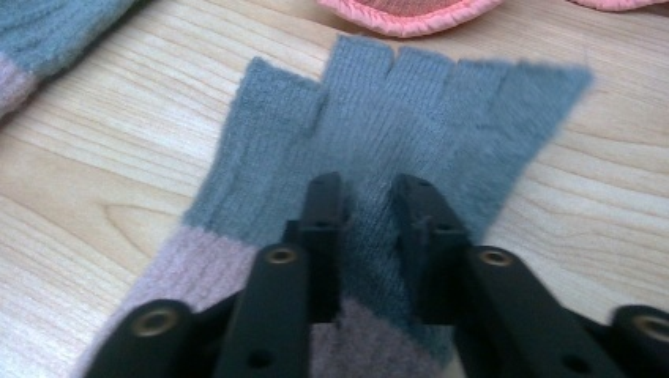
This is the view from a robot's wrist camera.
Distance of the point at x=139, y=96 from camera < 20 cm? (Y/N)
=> Y.
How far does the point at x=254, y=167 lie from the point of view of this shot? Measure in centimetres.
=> 10.4 cm from the camera.
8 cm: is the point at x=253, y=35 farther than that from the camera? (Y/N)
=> Y.
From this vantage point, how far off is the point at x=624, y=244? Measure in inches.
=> I'd estimate 4.6 in.
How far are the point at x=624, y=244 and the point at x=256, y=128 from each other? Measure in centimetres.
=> It's about 13.2 cm.
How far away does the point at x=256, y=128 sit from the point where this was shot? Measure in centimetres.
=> Around 11.2 cm.
